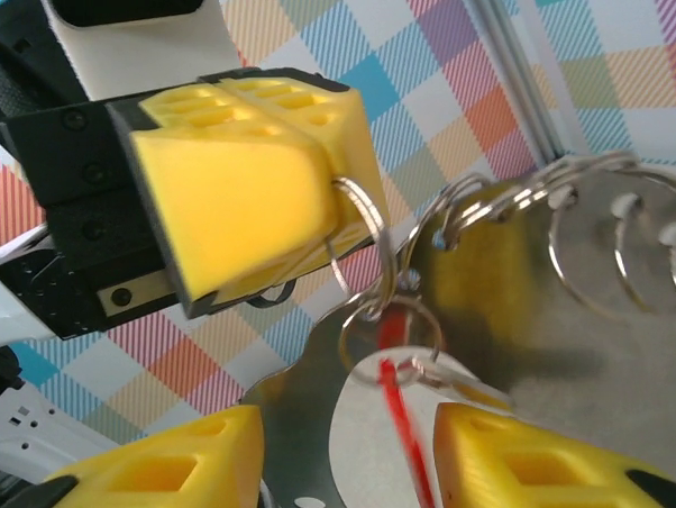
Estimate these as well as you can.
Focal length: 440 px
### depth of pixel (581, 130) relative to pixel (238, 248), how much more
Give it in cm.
67.4 cm

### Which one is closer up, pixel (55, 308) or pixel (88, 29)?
Pixel (88, 29)

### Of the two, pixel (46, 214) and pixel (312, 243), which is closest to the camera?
Pixel (312, 243)

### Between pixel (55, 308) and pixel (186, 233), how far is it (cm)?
20.4 cm

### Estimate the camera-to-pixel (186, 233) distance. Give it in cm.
8.4 cm

